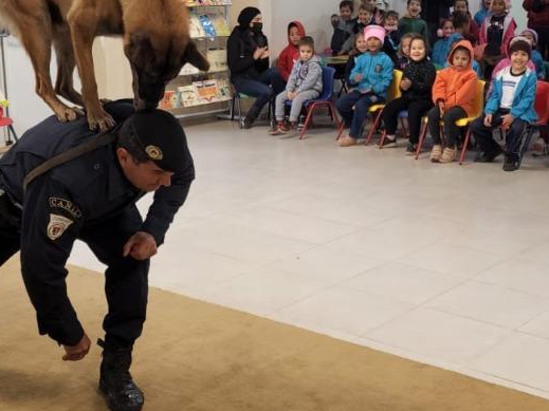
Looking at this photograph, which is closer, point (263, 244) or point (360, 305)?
point (360, 305)

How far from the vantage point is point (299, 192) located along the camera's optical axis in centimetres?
604

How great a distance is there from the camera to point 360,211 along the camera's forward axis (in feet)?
18.1

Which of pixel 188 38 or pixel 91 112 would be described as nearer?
pixel 188 38

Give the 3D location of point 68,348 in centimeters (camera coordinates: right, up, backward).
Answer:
(-62, -43, -269)

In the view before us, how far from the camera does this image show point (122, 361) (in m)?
2.93

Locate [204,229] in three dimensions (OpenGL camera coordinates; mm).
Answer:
(-406, -140, -5148)

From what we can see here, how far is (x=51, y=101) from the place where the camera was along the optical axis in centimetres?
243

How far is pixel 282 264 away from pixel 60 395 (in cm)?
169

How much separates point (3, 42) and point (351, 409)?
5.49m

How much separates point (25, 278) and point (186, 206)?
3108 mm

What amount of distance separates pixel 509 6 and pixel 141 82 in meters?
7.92

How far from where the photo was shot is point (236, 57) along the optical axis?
335 inches

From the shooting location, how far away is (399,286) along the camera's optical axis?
13.7 feet

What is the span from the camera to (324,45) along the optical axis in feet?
32.1

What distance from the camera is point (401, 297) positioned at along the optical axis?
4022mm

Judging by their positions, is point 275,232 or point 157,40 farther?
point 275,232

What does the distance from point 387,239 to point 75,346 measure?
259 cm

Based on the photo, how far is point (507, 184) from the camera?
6.30 meters

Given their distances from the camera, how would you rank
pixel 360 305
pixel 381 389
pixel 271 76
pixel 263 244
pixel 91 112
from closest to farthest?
1. pixel 91 112
2. pixel 381 389
3. pixel 360 305
4. pixel 263 244
5. pixel 271 76

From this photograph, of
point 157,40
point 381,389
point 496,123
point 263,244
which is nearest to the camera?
point 157,40

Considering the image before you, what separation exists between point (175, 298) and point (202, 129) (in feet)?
16.0

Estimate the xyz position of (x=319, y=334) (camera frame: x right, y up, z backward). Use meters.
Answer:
(0.19, -0.52, -3.56)
